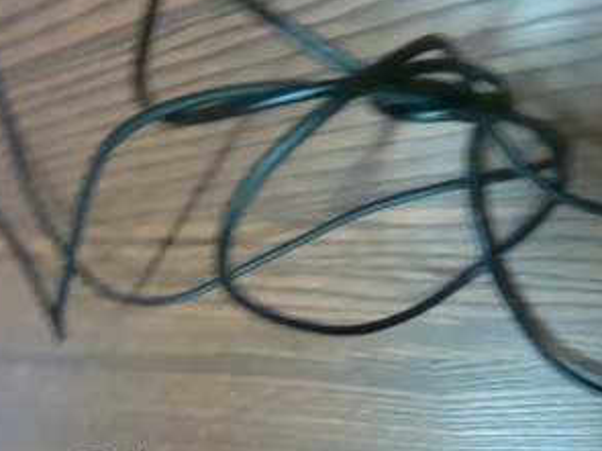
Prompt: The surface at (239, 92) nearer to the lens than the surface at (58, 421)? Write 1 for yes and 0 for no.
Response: 1

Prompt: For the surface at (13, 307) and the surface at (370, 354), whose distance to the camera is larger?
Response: The surface at (13, 307).

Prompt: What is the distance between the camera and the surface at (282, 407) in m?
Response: 0.350m.

